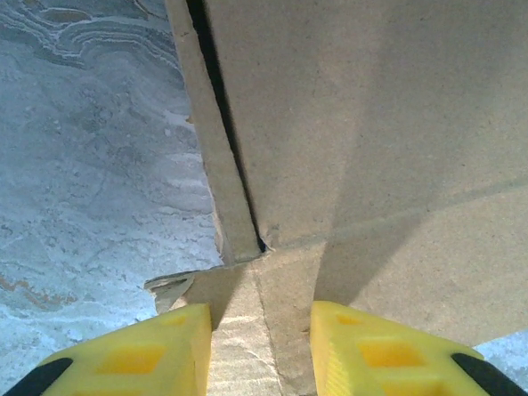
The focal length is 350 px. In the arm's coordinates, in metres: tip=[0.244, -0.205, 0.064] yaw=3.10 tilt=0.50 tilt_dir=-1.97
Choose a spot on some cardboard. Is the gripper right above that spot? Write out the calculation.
Cardboard: at (404, 229)
Going straight down, the gripper lands at: (257, 319)
Offset right in the picture ≈ 0.040 m
Offset up in the picture ≈ 0.025 m
Picture right, in the arm's axes = (cos(yaw), sin(yaw)) = (cos(3.10), sin(3.10)) = (-0.999, 0.042)
Picture up, in the arm's axes = (-sin(yaw), cos(yaw)) = (-0.042, -0.999)
Move = offset right × picture right + offset up × picture up = 0.040 × (-0.999, 0.042) + 0.025 × (-0.042, -0.999) = (-0.041, -0.023) m
Target = tip + move = (0.244, -0.205) + (-0.041, -0.023) = (0.203, -0.228) m
Distance to move = √((-0.041)² + (-0.023)²) = 0.047 m
Lined up (within 0.02 m)? 0.047 ≥ 0.02, so no
